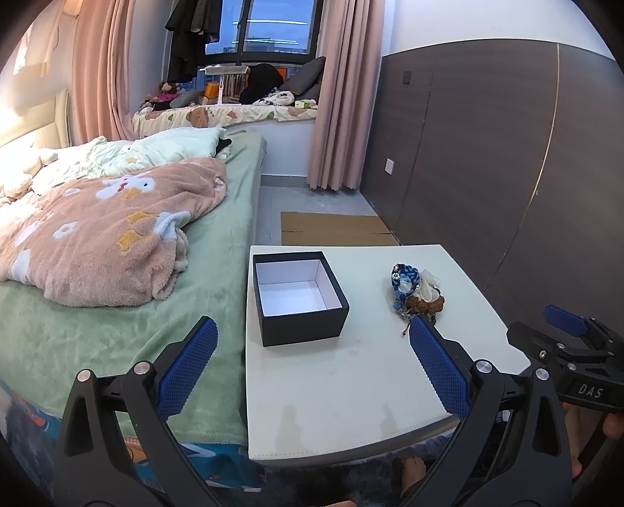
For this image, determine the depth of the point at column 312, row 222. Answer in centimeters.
approx. 148.4cm
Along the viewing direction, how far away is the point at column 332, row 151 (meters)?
approx. 1.673m
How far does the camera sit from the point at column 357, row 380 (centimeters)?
approx. 25.7cm
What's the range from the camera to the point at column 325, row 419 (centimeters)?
approx. 21.2cm
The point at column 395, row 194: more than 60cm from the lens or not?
yes
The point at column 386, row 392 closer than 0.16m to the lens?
no
